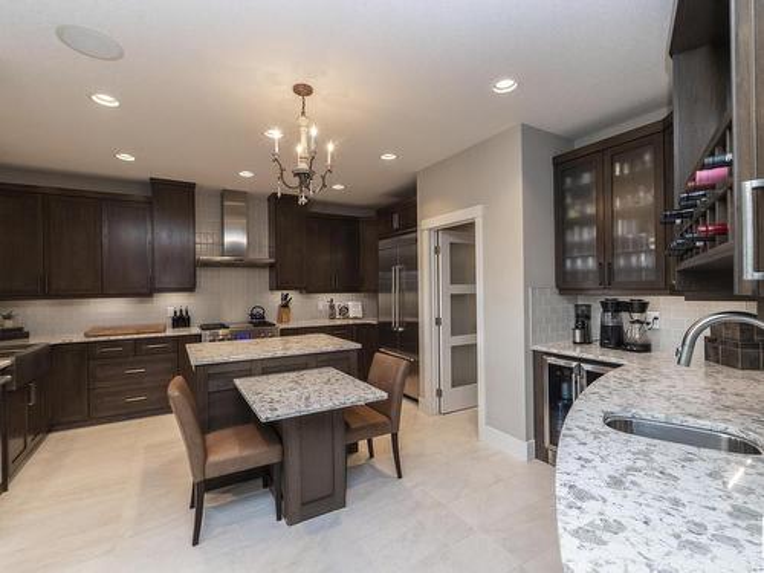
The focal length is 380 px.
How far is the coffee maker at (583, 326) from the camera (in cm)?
309.4
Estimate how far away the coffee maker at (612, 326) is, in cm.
290.4
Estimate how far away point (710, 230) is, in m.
0.913
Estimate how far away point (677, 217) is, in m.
1.436
